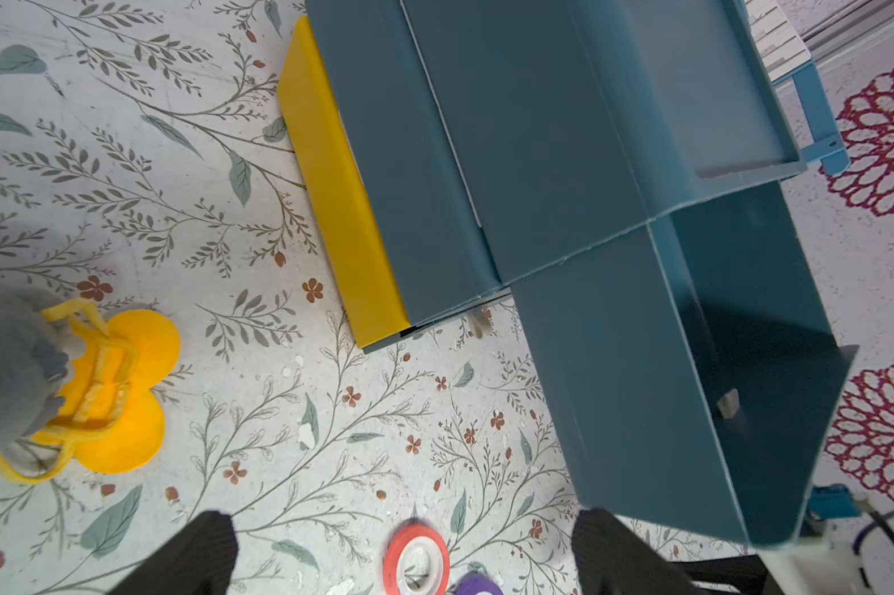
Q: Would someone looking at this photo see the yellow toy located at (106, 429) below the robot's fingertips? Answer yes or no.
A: No.
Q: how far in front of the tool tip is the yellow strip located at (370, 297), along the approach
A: Approximately 0.166 m.
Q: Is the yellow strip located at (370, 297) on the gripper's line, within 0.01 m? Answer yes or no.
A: No.
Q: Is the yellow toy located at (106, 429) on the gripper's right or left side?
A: Left.
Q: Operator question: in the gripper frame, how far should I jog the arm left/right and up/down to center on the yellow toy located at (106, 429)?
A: 0.155 m left, 0.048 m down.
